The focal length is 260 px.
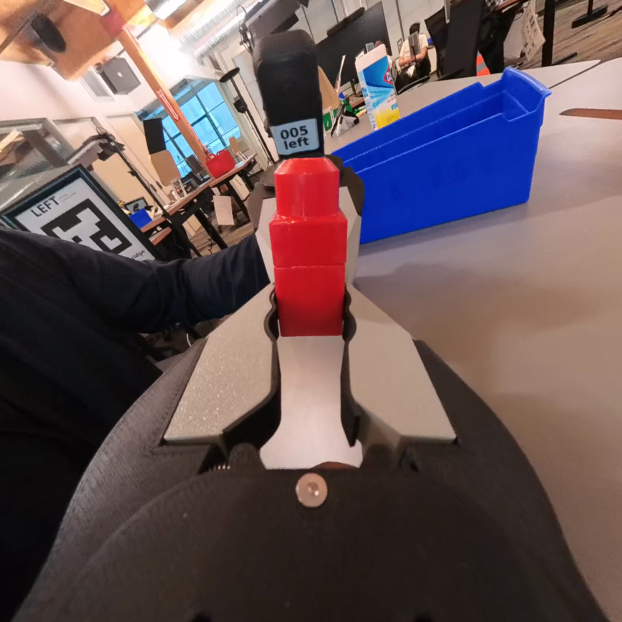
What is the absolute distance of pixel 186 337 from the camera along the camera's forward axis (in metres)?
2.152

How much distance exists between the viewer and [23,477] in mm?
239

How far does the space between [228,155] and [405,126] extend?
4365 mm

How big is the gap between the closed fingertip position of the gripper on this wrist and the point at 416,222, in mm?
262

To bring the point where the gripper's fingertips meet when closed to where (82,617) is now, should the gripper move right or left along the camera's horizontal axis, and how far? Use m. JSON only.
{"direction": "left", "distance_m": 0.031}

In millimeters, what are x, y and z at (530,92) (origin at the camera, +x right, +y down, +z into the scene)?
(229, -228, 273)

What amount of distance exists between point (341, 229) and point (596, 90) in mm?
641

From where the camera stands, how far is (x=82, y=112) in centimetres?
398.8

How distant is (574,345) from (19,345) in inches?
19.58

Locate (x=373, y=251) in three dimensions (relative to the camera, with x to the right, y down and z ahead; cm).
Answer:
(8.9, -8.4, 37.1)

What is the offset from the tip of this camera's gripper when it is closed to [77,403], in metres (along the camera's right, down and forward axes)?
(-0.271, 0.121, 0.150)

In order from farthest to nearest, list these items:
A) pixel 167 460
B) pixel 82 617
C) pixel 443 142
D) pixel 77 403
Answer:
pixel 77 403
pixel 443 142
pixel 167 460
pixel 82 617

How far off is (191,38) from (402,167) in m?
6.695

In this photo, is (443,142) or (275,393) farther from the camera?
(443,142)

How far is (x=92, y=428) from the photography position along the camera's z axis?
0.303 m

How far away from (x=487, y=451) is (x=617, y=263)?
9.65 inches

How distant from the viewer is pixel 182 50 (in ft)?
15.344

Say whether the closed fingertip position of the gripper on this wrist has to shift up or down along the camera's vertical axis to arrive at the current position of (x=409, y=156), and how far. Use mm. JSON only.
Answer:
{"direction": "up", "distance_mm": 155}

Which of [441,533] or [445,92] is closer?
[441,533]

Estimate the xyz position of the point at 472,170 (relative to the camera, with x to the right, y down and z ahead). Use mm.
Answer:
(175, -152, 283)

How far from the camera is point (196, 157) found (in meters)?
4.636

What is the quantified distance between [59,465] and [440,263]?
0.449 m

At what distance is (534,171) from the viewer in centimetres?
33.5

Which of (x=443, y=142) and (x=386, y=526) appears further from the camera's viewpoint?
(x=443, y=142)

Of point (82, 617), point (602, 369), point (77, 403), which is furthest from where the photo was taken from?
point (77, 403)

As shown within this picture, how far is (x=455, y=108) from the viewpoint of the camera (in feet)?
1.319

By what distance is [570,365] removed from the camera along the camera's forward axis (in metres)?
0.164
